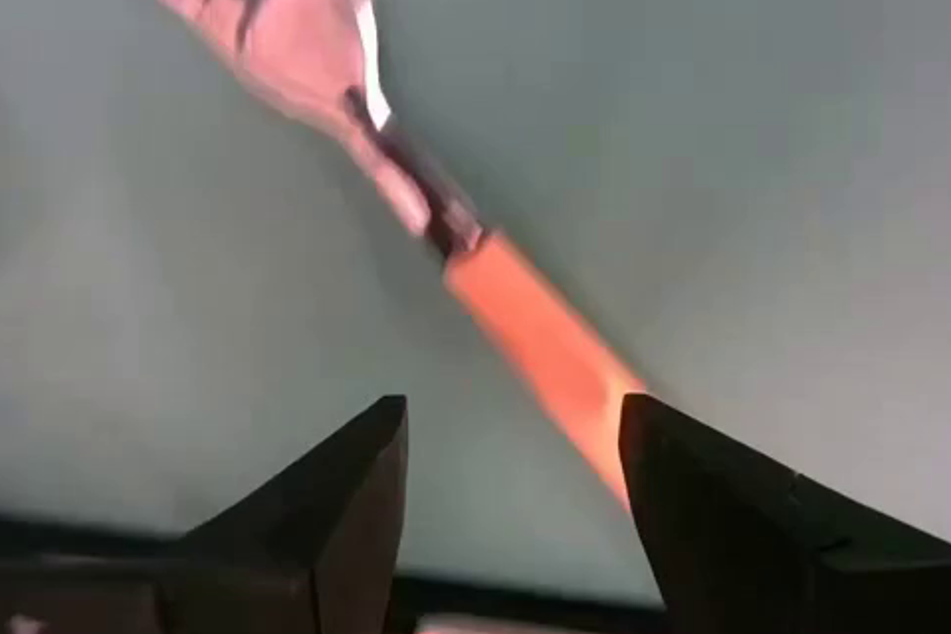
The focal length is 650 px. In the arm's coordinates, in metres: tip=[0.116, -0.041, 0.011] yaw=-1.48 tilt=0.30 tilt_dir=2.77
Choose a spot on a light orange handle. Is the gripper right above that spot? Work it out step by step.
Light orange handle: at (543, 353)
Going straight down, the gripper lands at: (537, 356)
Offset right in the image ≈ 0.001 m
Offset up in the image ≈ 0.001 m
Image right, in the arm's axes = (cos(yaw), sin(yaw)) = (cos(-1.48), sin(-1.48)) = (0.091, -0.996)
Image up, in the arm's axes = (-sin(yaw), cos(yaw)) = (0.996, 0.091)
Move = offset right · image right + offset up · image up = 0.001 · (0.091, -0.996) + 0.001 · (0.996, 0.091) = (0.001, -0.001) m
New position = tip + move = (0.116, -0.041) + (0.001, -0.001) = (0.117, -0.042) m
Distance to move = √(0.001² + (-0.001)²) = 0.001 m
Lined up (within 0.02 m)? 0.001 < 0.02, so yes
